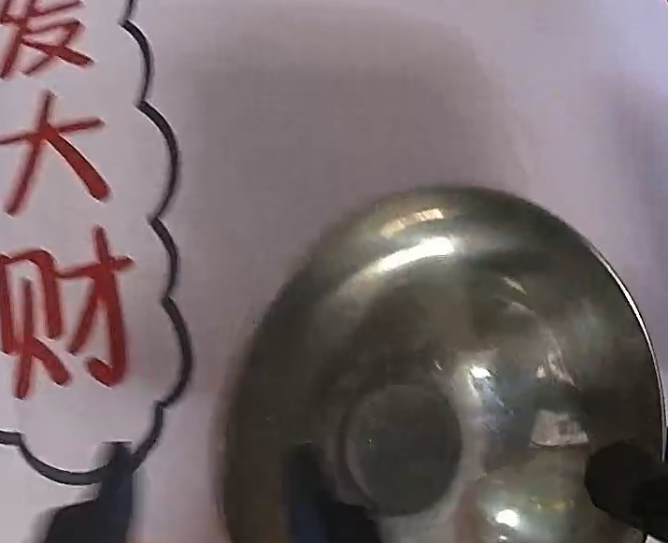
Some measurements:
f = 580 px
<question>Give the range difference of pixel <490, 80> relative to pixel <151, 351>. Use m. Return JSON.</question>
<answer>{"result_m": 0.077}</answer>
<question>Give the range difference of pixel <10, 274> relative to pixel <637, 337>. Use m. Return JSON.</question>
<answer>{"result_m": 0.022}</answer>
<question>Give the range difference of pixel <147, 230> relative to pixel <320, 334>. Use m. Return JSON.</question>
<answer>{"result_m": 0.059}</answer>
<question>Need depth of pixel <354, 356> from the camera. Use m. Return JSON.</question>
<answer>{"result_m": 0.126}</answer>
